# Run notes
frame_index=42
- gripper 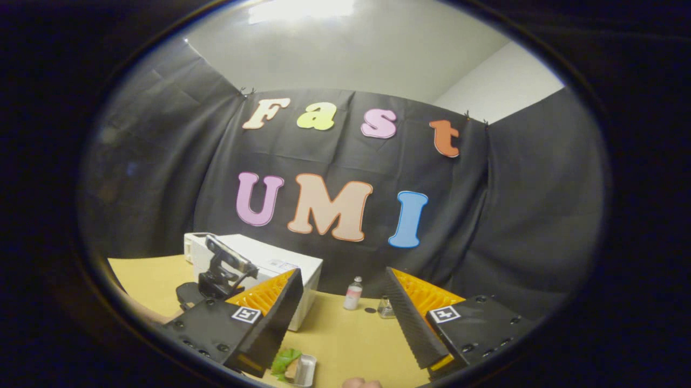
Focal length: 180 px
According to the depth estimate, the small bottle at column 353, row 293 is 24.0 inches from the camera.
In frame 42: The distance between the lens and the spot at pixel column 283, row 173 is 32.4 inches.
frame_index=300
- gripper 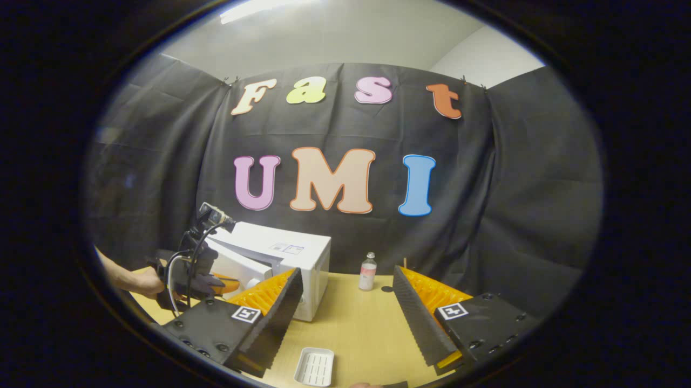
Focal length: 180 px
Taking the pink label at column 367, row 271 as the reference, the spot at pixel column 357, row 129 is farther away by 4.5 inches.
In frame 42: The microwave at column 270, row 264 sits 18.0 inches from the camera.
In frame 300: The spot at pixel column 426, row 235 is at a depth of 28.6 inches.
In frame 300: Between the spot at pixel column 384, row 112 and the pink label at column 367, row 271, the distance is 31.2 inches.
